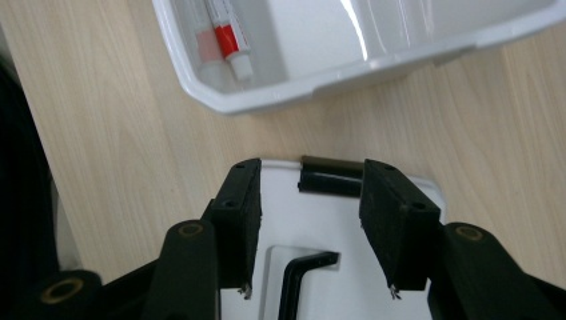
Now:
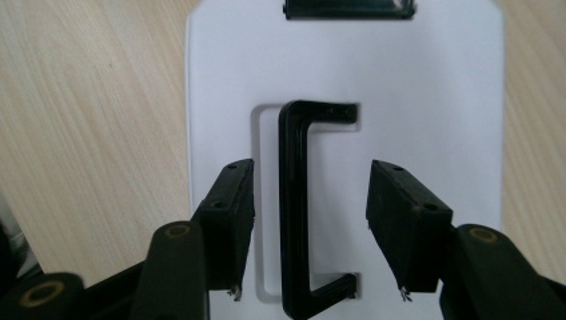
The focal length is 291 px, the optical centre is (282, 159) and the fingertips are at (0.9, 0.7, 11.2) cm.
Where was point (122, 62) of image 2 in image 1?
[180, 189]
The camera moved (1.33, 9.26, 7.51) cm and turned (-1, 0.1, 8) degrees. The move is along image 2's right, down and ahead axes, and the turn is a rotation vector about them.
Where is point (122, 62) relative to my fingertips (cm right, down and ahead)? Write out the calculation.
Match in image 1: (180, 189)
Lens distortion: small
Without the rotation = (180, 189) rotated by (1, -0.1, -8) degrees = (184, 198)
Parallax in y = 198 − 62 = 136 px
Pixels from centre = 198 − 159 = 39 px
Depth = (focal length × move down − pixels from centre × move ahead) / parallax = (291 × 9.26 − 39 × 7.51) / 136 = (2694.66 − 292.89) / 136 = 2401.77 / 136 = 17.7 cm
Right of the camera ≈ -9.9 cm
Down from the camera ≈ -6.0 cm
Offset = (right, down, depth) − fingertips = (-9.9, -6.0, 17.7) − (0.9, 0.7, 11.2) = (-10.8, -6.7, 6.5) cm
Is that point where the fingertips would close? no
